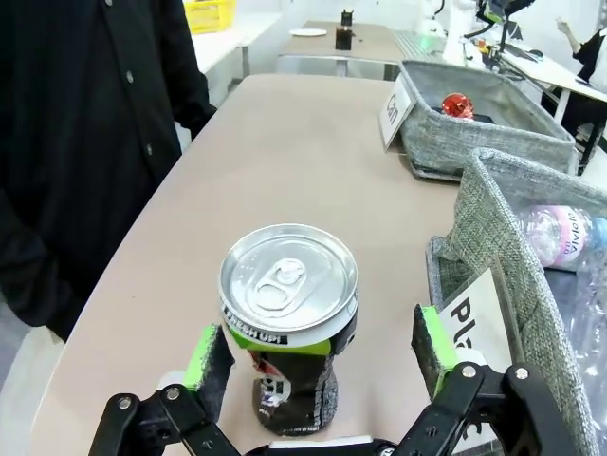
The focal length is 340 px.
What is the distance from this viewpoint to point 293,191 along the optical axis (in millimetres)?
381

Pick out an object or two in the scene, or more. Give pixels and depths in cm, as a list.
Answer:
- can [286, 318]: 11.9 cm

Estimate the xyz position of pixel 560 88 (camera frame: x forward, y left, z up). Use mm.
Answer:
(1359, -1369, 771)

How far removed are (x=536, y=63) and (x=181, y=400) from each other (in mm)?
2251

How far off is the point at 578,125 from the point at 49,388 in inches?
99.53

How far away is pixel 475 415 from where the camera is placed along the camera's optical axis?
89 millimetres

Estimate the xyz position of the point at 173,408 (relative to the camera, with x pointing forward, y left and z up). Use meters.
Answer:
(0.089, 0.039, -0.053)

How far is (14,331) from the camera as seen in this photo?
107.8cm

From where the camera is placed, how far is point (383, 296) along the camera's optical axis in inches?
10.91

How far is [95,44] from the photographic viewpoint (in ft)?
0.98

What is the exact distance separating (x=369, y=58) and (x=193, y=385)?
1582mm

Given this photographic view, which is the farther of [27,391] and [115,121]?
[27,391]

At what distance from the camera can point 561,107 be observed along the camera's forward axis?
1.35m

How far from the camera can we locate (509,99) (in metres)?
0.51

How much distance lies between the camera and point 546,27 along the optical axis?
205.0cm

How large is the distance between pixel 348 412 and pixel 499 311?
0.12 meters

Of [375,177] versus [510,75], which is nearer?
[375,177]
